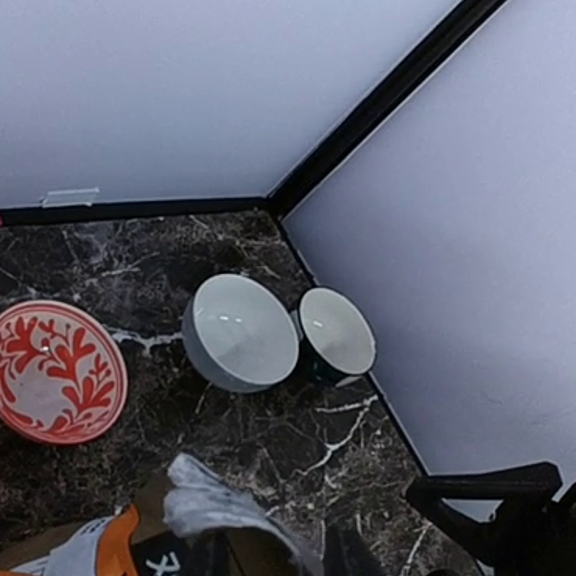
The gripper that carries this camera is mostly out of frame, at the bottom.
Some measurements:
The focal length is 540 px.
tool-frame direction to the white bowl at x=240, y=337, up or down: down
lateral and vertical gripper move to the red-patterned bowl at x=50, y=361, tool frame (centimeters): 17.9 left / 14.5 down
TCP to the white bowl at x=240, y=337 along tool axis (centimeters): 40.4
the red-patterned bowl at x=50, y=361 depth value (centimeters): 40.4
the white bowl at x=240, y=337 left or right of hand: left
